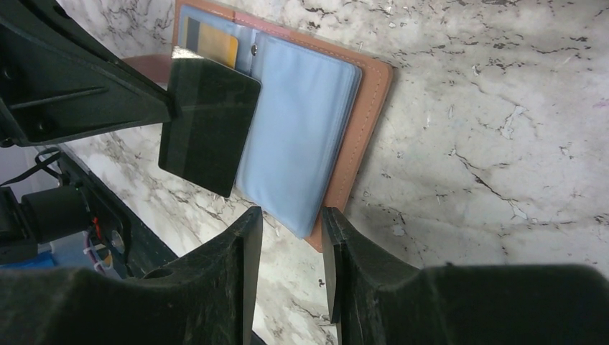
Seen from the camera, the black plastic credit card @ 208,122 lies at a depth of 184 mm.
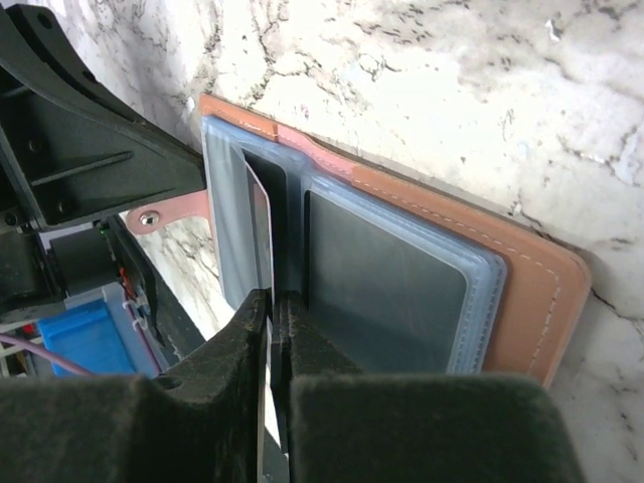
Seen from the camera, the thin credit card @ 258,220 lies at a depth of 159 mm.
